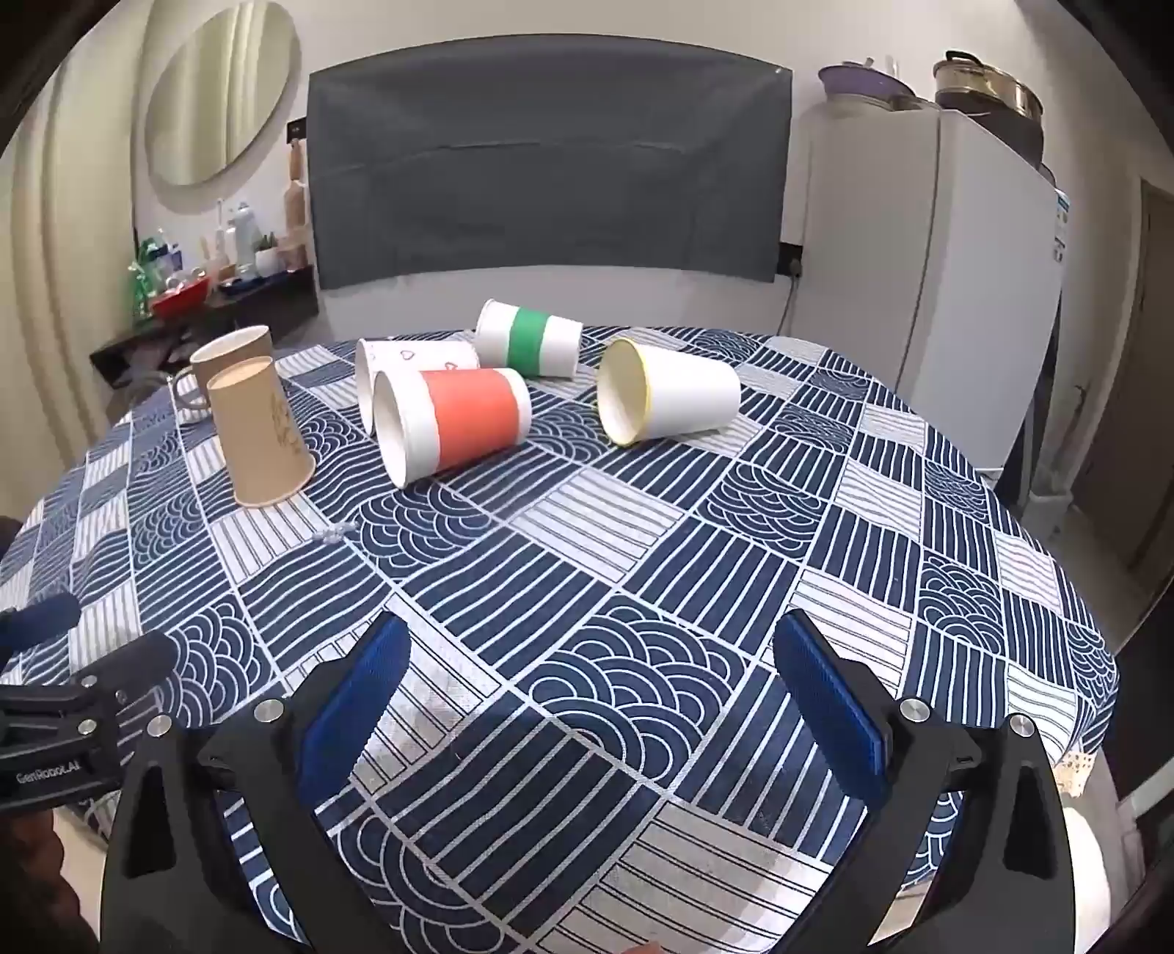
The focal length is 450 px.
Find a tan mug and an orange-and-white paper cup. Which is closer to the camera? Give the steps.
Tan mug: at (246, 346), depth ≈ 34.5 cm
Orange-and-white paper cup: at (438, 422), depth ≈ 24.8 cm
Compare the depths: 24.8 < 34.5
Closer to the camera: orange-and-white paper cup
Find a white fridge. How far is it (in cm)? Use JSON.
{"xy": [931, 236], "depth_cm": 51.3}
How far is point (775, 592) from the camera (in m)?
0.215
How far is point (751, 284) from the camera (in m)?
1.016
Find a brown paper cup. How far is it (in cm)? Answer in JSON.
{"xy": [271, 465], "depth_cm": 24.7}
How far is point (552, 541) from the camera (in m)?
0.242
